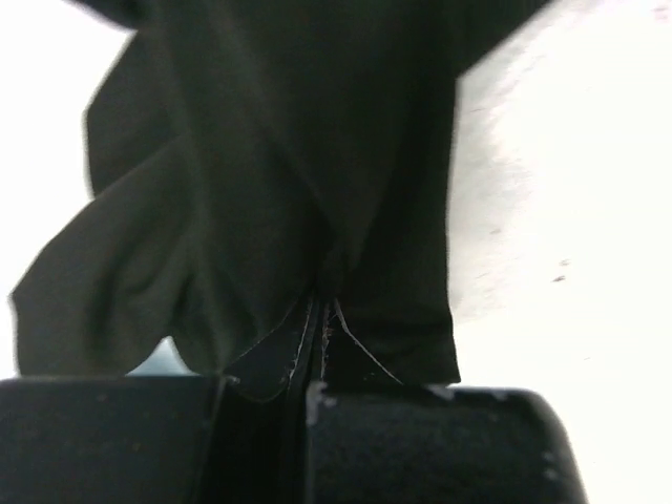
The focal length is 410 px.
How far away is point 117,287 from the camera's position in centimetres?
16.0

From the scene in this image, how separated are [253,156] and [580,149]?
0.092 meters

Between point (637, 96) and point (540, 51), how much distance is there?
0.027 meters

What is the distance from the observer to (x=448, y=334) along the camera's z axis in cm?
15.6

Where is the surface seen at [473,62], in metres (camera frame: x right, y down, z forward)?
(0.035, -0.049, 0.104)

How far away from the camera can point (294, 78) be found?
4.24 inches

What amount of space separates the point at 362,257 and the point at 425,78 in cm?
5.7

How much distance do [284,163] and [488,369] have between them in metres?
0.117

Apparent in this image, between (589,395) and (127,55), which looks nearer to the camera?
(127,55)

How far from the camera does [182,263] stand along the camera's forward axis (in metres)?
0.156

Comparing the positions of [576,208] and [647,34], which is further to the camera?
[576,208]

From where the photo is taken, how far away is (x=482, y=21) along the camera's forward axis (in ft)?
0.319

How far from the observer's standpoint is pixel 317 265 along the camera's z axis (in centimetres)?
14.1

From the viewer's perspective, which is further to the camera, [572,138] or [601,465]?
[601,465]

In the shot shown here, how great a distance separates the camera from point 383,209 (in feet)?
0.420

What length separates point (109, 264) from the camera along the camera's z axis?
0.154 metres

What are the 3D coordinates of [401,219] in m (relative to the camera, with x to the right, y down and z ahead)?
(0.021, -0.012, 0.131)

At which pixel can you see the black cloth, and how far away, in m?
(273, 189), 0.129 m
